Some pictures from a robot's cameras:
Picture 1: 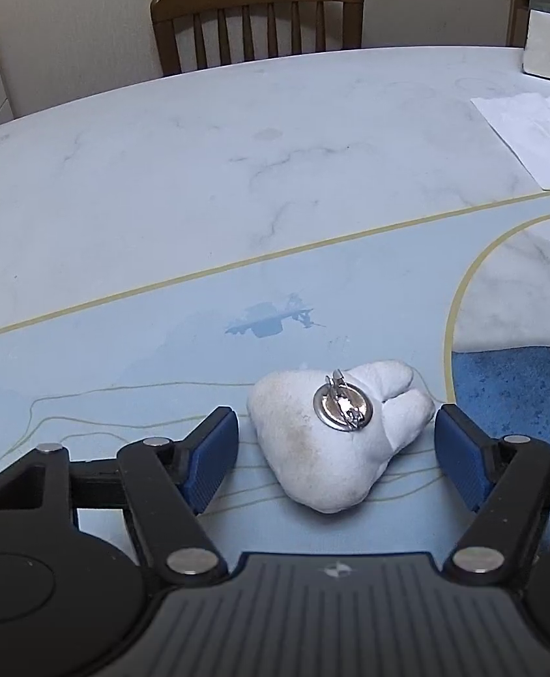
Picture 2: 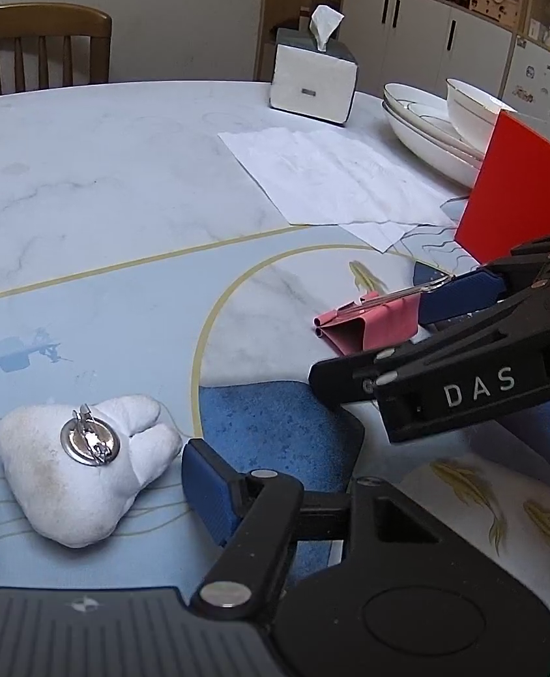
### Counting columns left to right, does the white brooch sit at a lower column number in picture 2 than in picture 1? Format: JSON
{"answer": "yes"}

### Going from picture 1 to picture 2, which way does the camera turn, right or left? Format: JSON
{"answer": "right"}

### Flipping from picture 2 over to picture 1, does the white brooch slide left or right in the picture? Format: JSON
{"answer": "right"}

